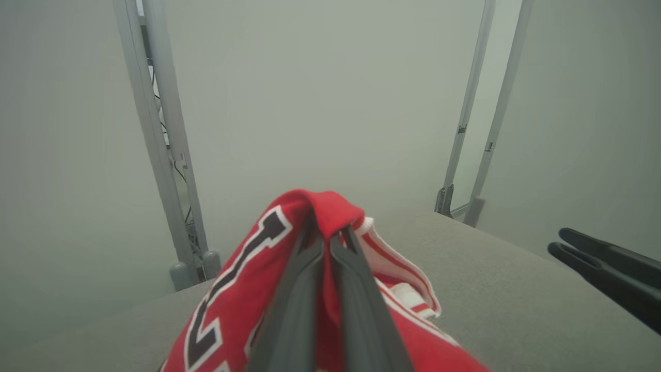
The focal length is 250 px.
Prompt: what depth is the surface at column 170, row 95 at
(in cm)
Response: approx. 48.4 centimetres

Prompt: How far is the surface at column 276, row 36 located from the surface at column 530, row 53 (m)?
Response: approx. 0.775 metres

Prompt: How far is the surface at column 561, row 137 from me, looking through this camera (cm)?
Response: approx. 73.5 centimetres

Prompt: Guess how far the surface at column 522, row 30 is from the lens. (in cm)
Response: approx. 76.5 centimetres

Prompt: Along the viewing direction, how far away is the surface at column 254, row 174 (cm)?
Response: approx. 64.0 centimetres

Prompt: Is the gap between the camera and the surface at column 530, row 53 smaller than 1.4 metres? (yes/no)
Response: yes

